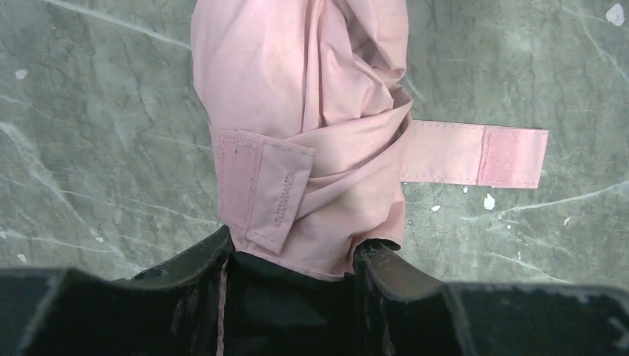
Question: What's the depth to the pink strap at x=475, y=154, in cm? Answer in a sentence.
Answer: Relative to the camera, the pink strap at x=475, y=154 sits at a depth of 15.9 centimetres.

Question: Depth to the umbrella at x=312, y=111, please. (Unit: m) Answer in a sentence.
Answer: The camera sees the umbrella at x=312, y=111 at a depth of 0.092 metres.

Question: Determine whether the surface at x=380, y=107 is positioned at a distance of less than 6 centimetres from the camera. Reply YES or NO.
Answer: NO

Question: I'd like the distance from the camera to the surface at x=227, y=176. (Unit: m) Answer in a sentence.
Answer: From the viewpoint of this photo, the surface at x=227, y=176 is 0.099 metres away.

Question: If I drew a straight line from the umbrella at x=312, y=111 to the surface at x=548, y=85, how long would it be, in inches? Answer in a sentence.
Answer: In the real scene, the umbrella at x=312, y=111 and the surface at x=548, y=85 are separated by 5.3 inches, point to point.

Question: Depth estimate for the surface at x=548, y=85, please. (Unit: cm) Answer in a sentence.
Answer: The distance between the lens and the surface at x=548, y=85 is 15.6 centimetres.

